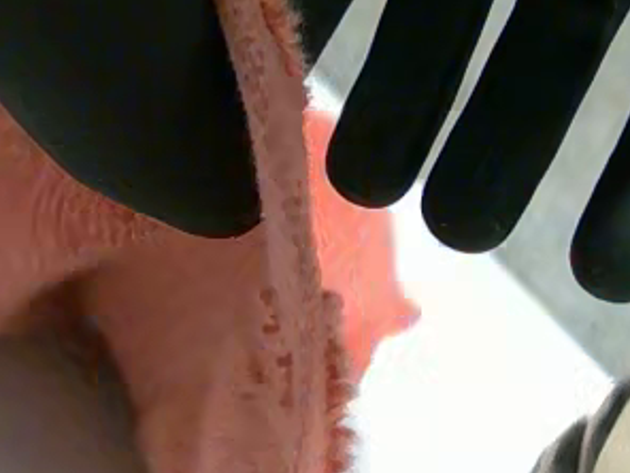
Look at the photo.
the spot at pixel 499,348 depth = 19.3 in
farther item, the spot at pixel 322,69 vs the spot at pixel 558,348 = the spot at pixel 322,69
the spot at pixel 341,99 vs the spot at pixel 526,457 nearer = the spot at pixel 526,457
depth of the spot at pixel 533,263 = 24.8 in
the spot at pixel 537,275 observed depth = 24.7 in
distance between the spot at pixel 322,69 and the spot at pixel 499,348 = 11.3 in
